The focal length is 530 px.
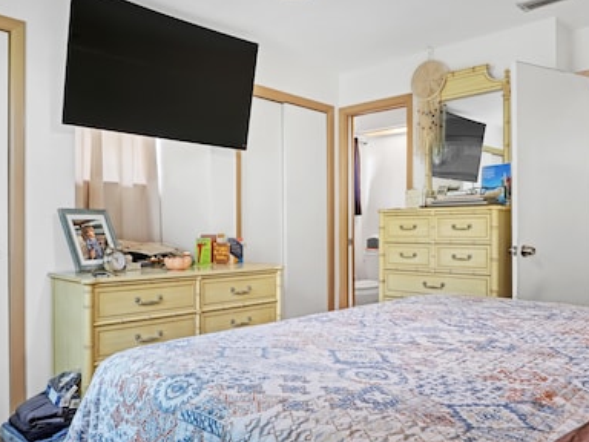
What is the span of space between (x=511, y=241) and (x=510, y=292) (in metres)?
0.32

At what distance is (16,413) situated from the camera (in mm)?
2434

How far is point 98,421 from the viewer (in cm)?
126

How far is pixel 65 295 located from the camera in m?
2.66

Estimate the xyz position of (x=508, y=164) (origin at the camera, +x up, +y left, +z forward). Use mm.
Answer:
(386, -1473, 3732)

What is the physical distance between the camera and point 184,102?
323cm

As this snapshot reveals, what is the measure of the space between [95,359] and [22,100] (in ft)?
4.47

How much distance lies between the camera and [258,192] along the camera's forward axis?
13.4ft

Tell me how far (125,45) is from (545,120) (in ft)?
8.47

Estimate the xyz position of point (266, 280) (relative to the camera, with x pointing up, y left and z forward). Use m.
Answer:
(-0.37, 0.18, 3.38)

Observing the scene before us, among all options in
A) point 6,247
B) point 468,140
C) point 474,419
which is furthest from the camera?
point 468,140

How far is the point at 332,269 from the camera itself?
470 centimetres

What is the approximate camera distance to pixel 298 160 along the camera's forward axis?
14.4 feet

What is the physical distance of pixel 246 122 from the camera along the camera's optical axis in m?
3.64

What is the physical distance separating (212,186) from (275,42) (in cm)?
119

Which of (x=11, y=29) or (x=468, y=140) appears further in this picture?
(x=468, y=140)

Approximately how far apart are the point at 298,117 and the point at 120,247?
1918 mm

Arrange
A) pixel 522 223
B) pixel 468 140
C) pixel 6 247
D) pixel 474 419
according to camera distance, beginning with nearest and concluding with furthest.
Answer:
1. pixel 474 419
2. pixel 6 247
3. pixel 522 223
4. pixel 468 140

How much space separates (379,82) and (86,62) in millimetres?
2532

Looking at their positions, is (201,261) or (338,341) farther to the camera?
(201,261)

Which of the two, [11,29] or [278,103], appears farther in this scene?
[278,103]

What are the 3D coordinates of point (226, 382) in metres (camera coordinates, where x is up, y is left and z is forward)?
(-0.33, 0.14, 1.09)

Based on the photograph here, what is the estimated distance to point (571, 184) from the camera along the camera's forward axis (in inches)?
139
